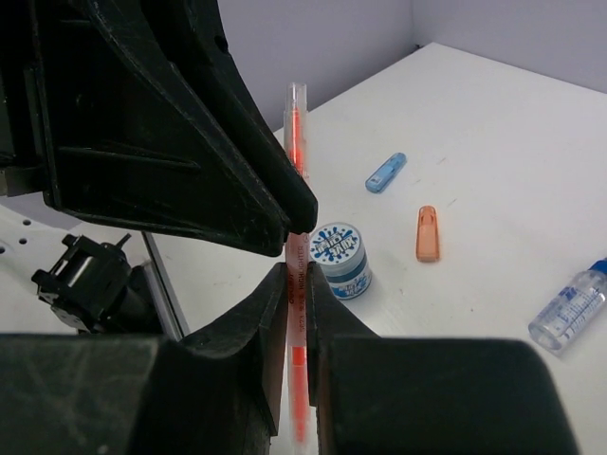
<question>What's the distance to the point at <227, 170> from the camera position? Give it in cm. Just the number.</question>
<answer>11.6</answer>
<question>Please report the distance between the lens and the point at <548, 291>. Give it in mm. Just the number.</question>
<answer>385</answer>
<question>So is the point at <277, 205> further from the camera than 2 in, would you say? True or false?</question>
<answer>true</answer>
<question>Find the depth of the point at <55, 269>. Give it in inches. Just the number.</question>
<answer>14.9</answer>
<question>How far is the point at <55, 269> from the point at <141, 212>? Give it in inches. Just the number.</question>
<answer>12.9</answer>
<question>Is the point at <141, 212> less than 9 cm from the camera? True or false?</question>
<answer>false</answer>
